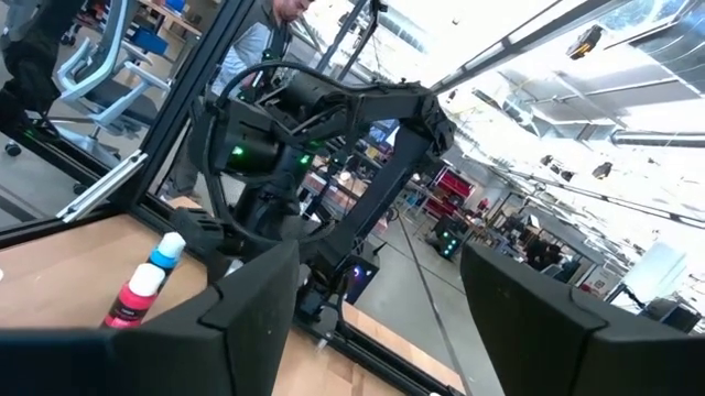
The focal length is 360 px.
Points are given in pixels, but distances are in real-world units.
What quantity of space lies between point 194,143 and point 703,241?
504.4 centimetres

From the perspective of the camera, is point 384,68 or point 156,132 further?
point 384,68

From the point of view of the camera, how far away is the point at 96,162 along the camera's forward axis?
65.0 cm

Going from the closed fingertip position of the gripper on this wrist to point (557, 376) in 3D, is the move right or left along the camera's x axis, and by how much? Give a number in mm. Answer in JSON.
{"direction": "right", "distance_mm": 27}

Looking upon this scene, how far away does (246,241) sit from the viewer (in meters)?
0.397

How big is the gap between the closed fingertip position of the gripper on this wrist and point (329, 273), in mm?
491

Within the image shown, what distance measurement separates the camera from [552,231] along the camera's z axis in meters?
5.046

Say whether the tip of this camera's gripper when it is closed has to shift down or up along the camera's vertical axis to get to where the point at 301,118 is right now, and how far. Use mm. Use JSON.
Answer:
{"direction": "up", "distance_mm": 100}

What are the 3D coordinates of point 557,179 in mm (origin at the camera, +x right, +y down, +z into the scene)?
(2869, -215, 4930)

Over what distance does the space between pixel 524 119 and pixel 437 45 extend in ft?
5.554

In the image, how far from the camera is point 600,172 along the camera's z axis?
4.721m

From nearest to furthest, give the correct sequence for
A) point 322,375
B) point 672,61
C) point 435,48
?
1. point 322,375
2. point 672,61
3. point 435,48

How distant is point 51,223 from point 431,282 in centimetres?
450.4

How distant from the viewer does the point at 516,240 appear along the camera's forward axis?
522.4 cm

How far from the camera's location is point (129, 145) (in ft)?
8.125

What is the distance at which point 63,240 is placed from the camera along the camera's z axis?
0.472m

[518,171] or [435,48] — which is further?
[518,171]

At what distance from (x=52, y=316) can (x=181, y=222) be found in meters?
0.174

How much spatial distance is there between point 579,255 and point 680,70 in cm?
306.9

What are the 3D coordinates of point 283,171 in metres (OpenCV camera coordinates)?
(-0.072, -0.026, 0.383)

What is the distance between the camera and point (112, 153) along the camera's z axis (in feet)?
7.611

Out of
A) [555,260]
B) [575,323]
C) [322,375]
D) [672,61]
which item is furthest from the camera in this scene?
[555,260]

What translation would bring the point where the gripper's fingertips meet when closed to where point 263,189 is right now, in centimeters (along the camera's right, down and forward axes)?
(-10.5, -2.5, 28.0)

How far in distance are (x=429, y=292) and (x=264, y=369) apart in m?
4.356

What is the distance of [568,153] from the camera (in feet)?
16.053

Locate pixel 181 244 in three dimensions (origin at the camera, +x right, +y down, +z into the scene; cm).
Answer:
(-21.2, 6.2, 44.6)

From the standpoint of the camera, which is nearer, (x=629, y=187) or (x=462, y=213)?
(x=629, y=187)
